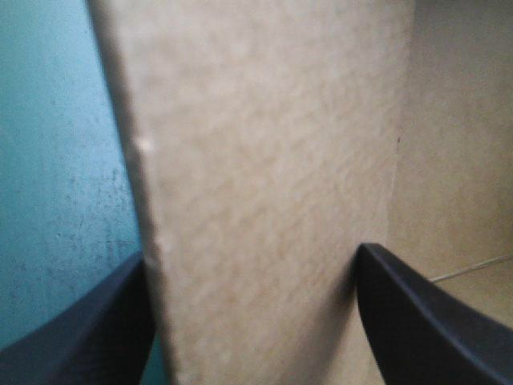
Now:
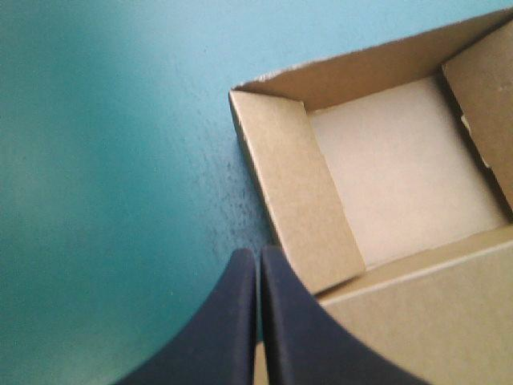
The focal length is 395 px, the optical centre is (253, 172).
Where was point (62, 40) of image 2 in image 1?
out of view
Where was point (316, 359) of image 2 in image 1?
on the gripper
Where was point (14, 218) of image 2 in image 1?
out of view
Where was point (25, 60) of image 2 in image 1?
out of view
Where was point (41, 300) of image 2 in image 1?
out of view
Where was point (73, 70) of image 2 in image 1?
out of view
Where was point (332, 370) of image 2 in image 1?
on the gripper
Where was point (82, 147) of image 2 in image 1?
out of view
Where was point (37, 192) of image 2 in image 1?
out of view
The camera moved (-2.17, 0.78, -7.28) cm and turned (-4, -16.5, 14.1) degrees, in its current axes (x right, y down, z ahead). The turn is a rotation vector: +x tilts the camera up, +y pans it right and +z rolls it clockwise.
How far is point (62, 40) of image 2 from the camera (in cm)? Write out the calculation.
In image 1: out of view, so can't triangulate
Estimated depth ~ 46.1 cm
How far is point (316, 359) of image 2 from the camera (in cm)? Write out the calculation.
In image 1: it moves with the camera, so can't triangulate
Estimated depth ~ 6.4 cm
